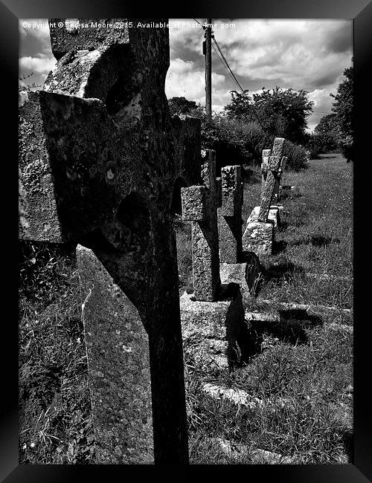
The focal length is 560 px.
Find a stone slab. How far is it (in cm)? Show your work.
Position in the image: (115, 367)
Opposite edges: (90, 250), (132, 464)
Apparent size = sqrt((132 - 90)**2 + (464 - 250)**2) = 218 px
Physical size ~ 52.1 cm
Distance = focal length * physical size / apparent size = 560 * 52.1 / 218 = 133.8 cm
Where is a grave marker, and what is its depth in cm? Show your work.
Position in the image: (114, 198)
Opposite edges: (82, 31), (159, 462)
Apparent size = sqrt((159 - 82)**2 + (462 - 31)**2) = 438 px
Physical size ~ 99.8 cm
Distance = focal length * physical size / apparent size = 560 * 99.8 / 438 = 127.6 cm
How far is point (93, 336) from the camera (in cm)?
134.4
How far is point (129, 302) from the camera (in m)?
1.319
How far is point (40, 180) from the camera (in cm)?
107.7
